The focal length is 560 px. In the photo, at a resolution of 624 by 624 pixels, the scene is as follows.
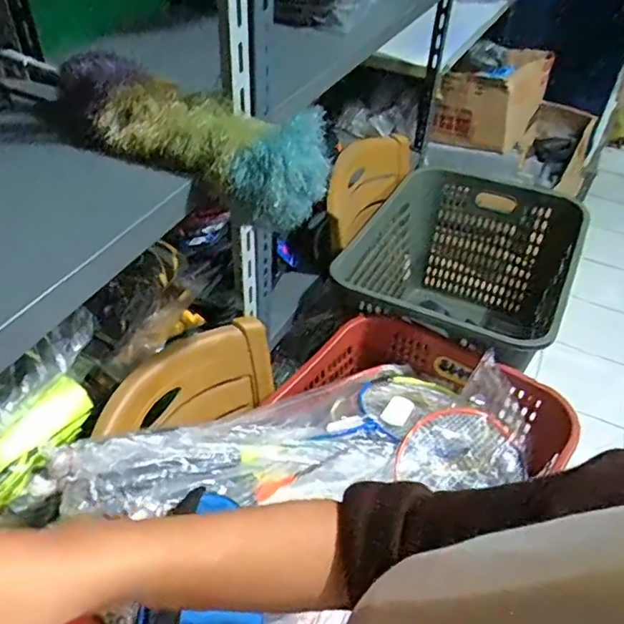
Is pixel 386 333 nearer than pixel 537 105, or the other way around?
pixel 386 333

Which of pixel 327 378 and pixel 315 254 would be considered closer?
pixel 327 378

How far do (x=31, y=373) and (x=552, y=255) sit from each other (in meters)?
1.282

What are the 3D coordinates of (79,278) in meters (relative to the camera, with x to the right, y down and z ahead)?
(-0.297, -0.043, 0.718)

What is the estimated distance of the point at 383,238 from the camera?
1.548 meters

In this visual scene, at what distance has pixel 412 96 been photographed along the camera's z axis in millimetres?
1826

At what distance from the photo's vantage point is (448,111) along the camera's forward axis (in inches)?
73.36

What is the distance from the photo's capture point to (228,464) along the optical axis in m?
0.685

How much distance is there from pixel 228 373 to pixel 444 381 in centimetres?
42.5

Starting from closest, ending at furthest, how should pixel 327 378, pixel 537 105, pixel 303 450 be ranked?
1. pixel 303 450
2. pixel 327 378
3. pixel 537 105

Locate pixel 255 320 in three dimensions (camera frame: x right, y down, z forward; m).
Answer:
(-0.088, 0.014, 0.881)

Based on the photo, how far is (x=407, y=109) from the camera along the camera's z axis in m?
1.879

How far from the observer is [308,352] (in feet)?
4.884

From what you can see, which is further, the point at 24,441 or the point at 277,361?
the point at 277,361

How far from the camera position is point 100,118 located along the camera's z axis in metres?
0.652

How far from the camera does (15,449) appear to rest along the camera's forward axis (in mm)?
680

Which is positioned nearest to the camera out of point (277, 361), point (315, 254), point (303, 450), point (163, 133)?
point (163, 133)

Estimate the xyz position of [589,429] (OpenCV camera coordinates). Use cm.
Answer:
(98.7, 41.6, 200.7)

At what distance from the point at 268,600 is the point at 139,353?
1.776 ft

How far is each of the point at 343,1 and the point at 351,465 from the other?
83.7 cm

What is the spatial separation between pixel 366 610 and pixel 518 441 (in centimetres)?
72.7

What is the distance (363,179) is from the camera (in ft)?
4.418

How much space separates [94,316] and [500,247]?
1.184 meters
